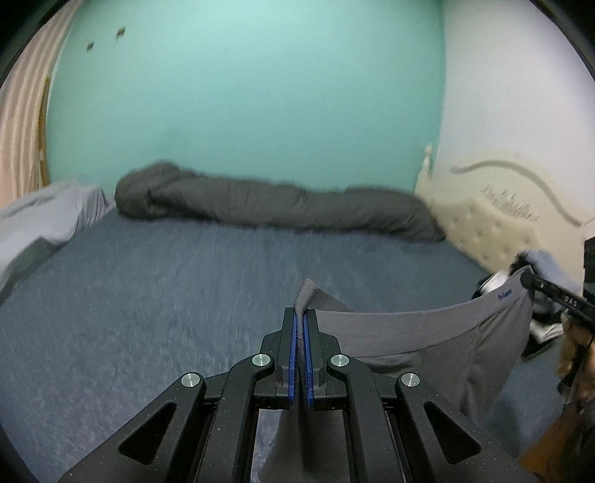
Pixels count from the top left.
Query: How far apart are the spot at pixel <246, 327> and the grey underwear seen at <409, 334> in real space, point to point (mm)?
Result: 399mm
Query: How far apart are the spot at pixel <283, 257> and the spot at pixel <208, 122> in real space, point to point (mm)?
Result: 886mm
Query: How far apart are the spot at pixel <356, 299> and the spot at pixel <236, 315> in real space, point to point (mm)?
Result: 356mm
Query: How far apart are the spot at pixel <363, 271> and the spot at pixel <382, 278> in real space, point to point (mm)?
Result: 76mm
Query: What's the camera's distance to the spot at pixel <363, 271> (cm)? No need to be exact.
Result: 84cm
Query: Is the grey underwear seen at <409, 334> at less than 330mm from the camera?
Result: yep
